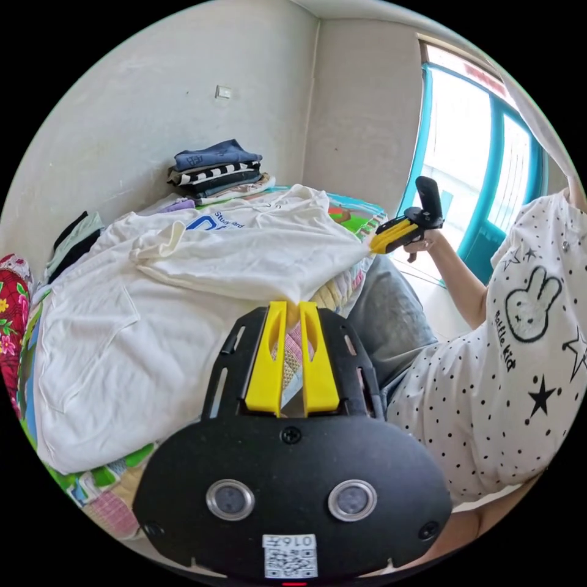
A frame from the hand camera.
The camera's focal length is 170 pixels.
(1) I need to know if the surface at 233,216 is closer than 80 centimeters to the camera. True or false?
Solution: true
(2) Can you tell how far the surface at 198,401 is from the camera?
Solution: ~16.8 centimeters
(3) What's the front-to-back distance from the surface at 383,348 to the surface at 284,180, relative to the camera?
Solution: ~117.4 centimeters
